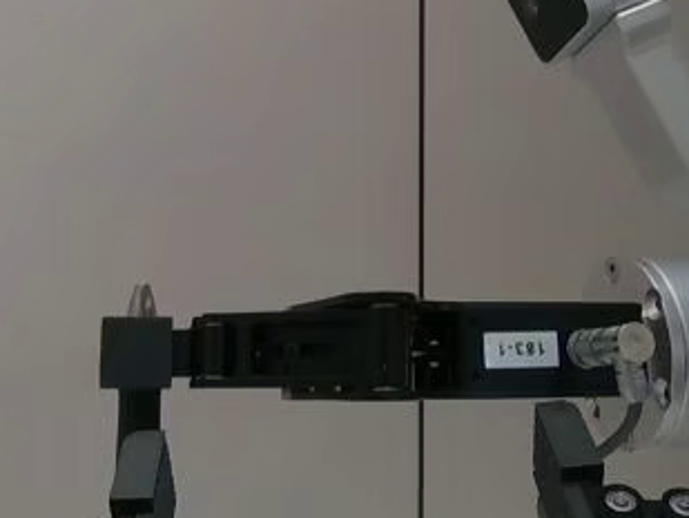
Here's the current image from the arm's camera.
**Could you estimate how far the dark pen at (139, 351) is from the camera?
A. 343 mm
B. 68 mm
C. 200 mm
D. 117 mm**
C. 200 mm

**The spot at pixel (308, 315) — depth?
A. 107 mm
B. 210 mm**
B. 210 mm

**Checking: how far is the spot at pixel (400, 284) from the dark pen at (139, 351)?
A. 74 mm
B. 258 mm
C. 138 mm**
B. 258 mm

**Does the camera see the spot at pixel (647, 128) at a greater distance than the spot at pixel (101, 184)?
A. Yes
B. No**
B. No

